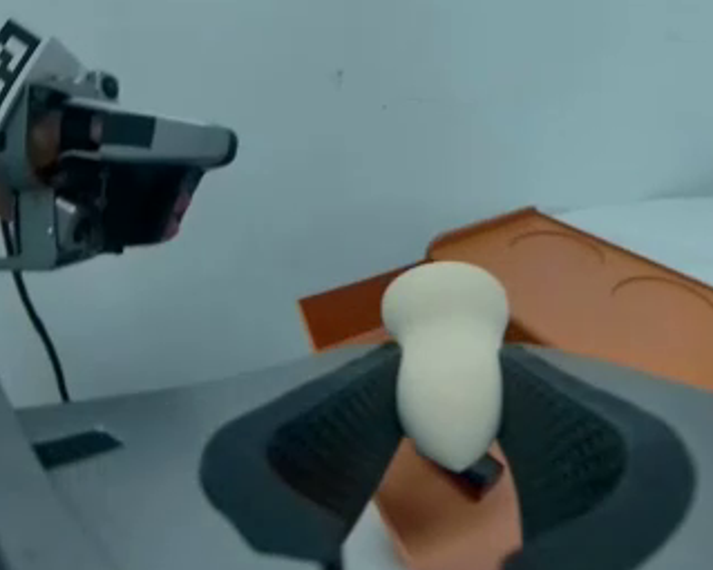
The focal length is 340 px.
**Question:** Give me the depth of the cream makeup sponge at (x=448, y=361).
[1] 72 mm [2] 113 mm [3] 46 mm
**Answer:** 2

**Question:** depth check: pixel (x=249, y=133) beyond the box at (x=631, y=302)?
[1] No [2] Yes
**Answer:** 2

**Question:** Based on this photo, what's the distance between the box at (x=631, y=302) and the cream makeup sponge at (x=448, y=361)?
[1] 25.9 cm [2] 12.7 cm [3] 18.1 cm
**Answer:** 3

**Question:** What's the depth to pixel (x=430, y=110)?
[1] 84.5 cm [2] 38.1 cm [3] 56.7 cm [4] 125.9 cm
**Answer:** 2

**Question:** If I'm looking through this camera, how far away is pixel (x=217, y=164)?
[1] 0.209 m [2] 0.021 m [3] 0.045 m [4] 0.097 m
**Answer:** 1

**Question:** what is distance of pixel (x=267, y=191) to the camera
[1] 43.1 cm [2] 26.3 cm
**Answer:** 1

